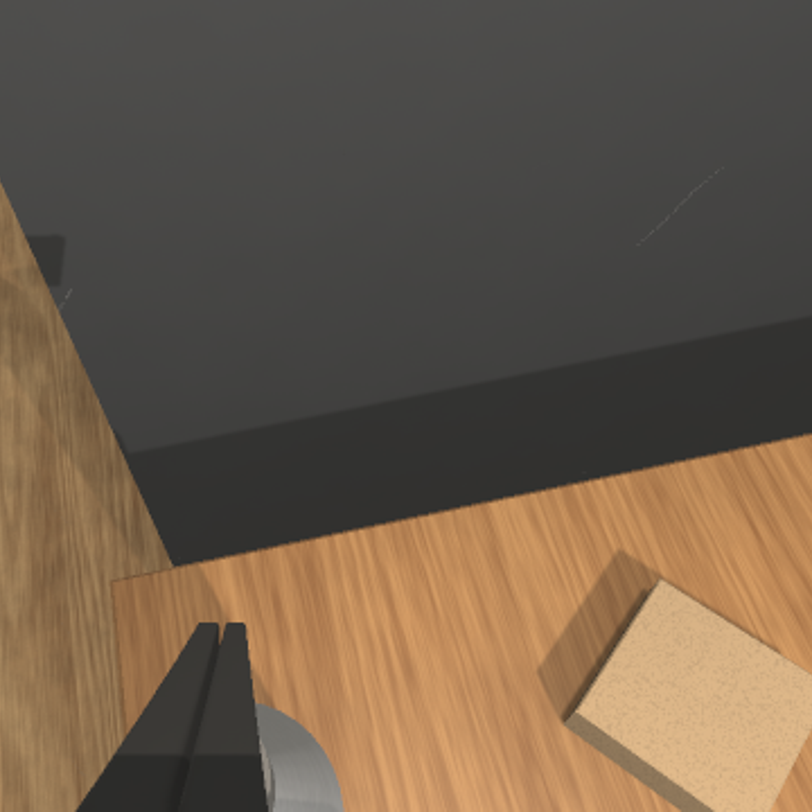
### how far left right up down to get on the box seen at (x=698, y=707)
Right 6.2 inches and down 3.6 inches.

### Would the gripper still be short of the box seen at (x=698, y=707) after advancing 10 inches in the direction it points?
Nope.

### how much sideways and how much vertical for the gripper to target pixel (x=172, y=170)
Left 1.8 inches and up 4.4 inches.

